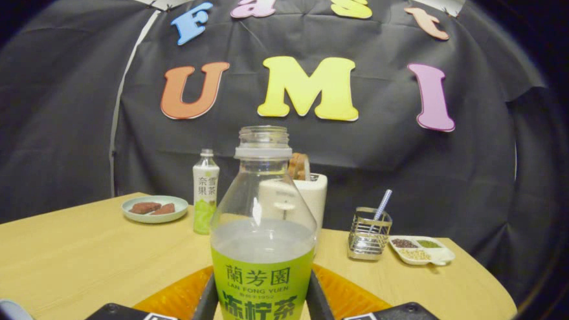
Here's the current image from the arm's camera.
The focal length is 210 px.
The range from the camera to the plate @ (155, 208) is 49.9 cm.
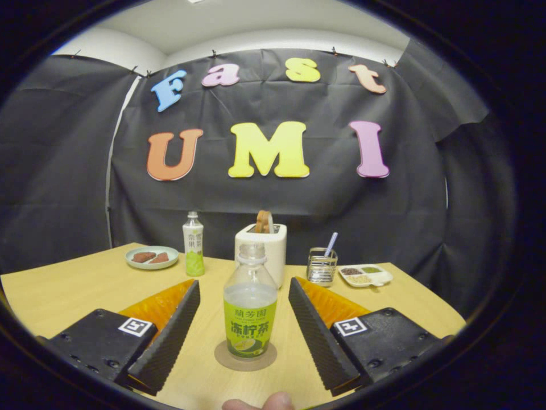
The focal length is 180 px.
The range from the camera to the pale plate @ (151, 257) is 52.0 cm.
